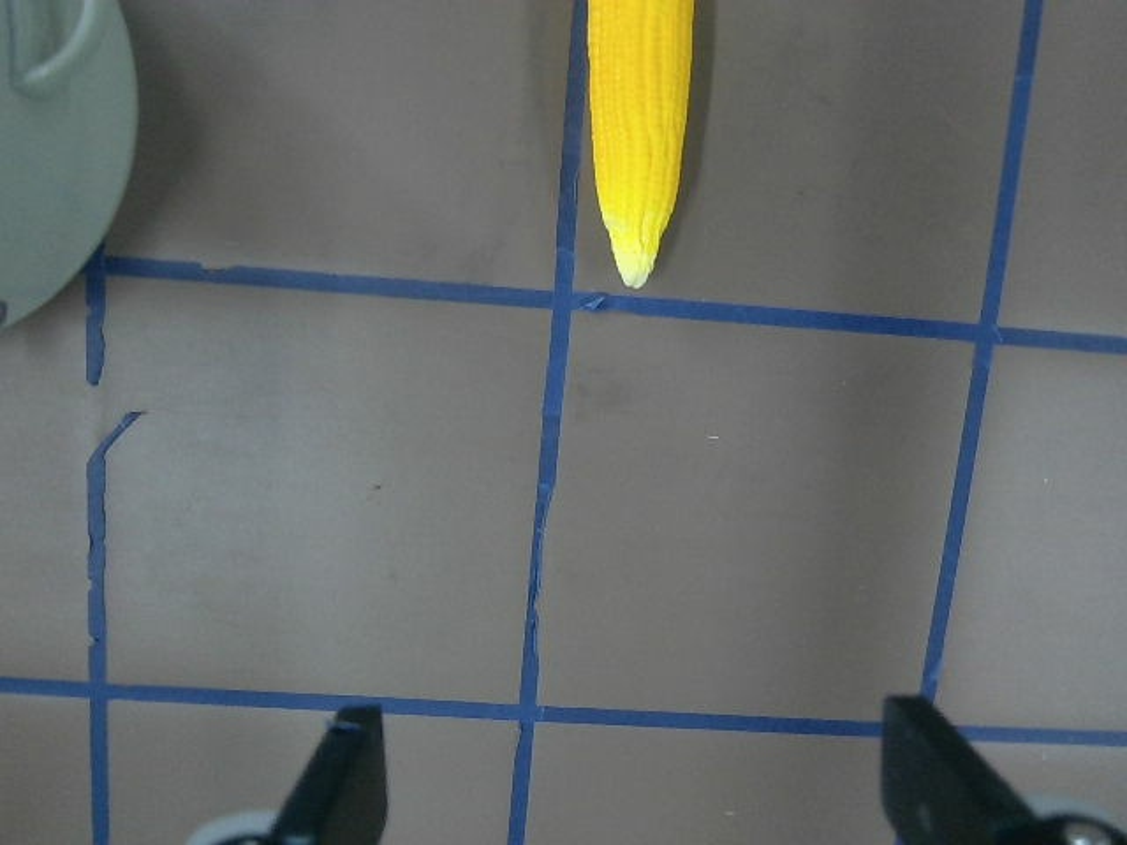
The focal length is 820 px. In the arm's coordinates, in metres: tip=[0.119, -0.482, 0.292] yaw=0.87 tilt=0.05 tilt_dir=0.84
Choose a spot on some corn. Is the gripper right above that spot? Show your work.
Corn: at (638, 124)
Spot straight below the gripper: (564, 474)
Error right in the picture ≈ 0.037 m
Error up in the picture ≈ 0.174 m
Picture right, in the arm's axes = (cos(yaw), sin(yaw)) = (cos(0.87), sin(0.87)) = (0.645, 0.764)
Picture up, in the arm's axes = (-sin(yaw), cos(yaw)) = (-0.764, 0.645)
Move = error right · picture right + error up · picture up = 0.037 · (0.645, 0.764) + 0.174 · (-0.764, 0.645) = (-0.109, 0.140) m
Target = tip + move = (0.119, -0.482) + (-0.109, 0.140) = (0.010, -0.342) m
Distance to move = √((-0.109)² + 0.140²) = 0.177 m
Lined up (within 0.02 m)? 0.177 ≥ 0.02, so no
